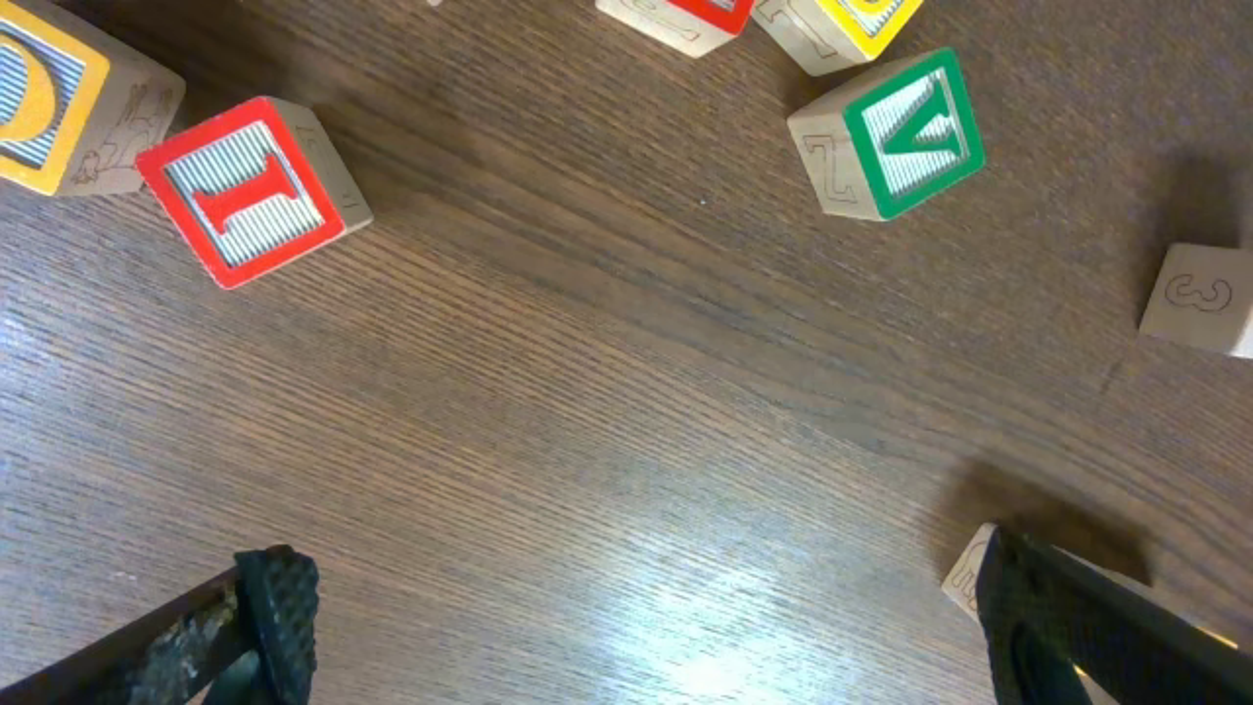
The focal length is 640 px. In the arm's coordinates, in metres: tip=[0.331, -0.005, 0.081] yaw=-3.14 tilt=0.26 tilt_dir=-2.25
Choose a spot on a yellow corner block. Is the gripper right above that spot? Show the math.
Yellow corner block: pixel (42, 183)
Spot straight below the gripper: (570, 390)
Error right in the image ≈ -0.104 m
Error up in the image ≈ 0.057 m
Image right, in the arm's axes = (cos(yaw), sin(yaw)) = (cos(-3.14), sin(-3.14)) = (-1.000, -0.002)
Image up, in the arm's axes = (-sin(yaw), cos(yaw)) = (0.002, -1.000)
Move = error right · image right + error up · image up = -0.104 · (-1.000, -0.002) + 0.057 · (0.002, -1.000) = (0.104, -0.057) m
Goal = tip + move = (0.331, -0.005) + (0.104, -0.057) = (0.435, -0.062) m
Distance to move = √(0.104² + (-0.057)²) = 0.119 m
Lined up (within 0.02 m)? 0.119 ≥ 0.02, so no
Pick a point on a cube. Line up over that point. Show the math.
Cube: pixel (889, 145)
Spot straight below the gripper: (570, 390)
Error right in the image ≈ 0.073 m
Error up in the image ≈ 0.068 m
Image right, in the arm's axes = (cos(yaw), sin(yaw)) = (cos(-3.14), sin(-3.14)) = (-1.000, -0.002)
Image up, in the arm's axes = (-sin(yaw), cos(yaw)) = (0.002, -1.000)
Move = error right · image right + error up · image up = 0.073 · (-1.000, -0.002) + 0.068 · (0.002, -1.000) = (-0.073, -0.068) m
Goal = tip + move = (0.331, -0.005) + (-0.073, -0.068) = (0.258, -0.073) m
Distance to move = √((-0.073)² + (-0.068)²) = 0.100 m
Lined up already (within 0.02 m)? 0.100 ≥ 0.02, so no
